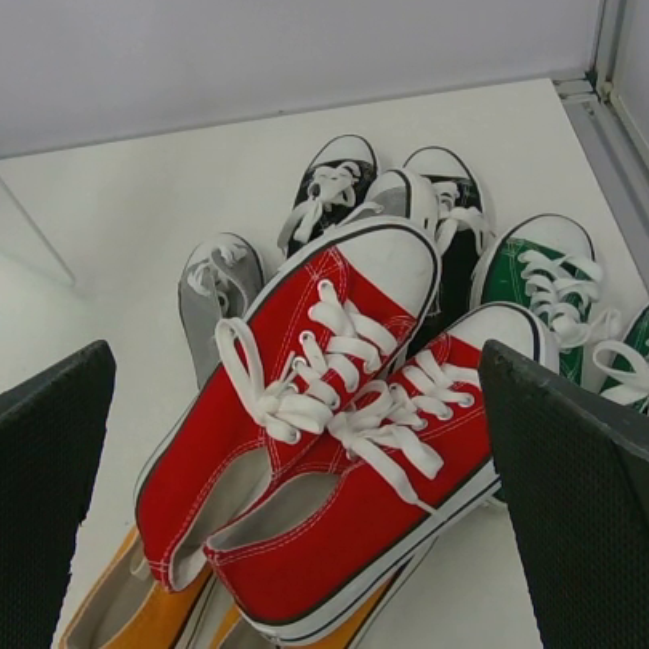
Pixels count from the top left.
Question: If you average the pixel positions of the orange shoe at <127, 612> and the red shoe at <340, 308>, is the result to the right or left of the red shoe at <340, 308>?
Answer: left

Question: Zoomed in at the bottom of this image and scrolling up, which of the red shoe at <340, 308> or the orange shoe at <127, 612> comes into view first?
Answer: the orange shoe

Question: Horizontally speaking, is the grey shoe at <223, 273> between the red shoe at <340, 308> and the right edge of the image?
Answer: no

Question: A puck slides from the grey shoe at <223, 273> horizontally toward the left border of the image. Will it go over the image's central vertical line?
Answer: no

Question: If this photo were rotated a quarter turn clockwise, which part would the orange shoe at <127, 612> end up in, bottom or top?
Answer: top

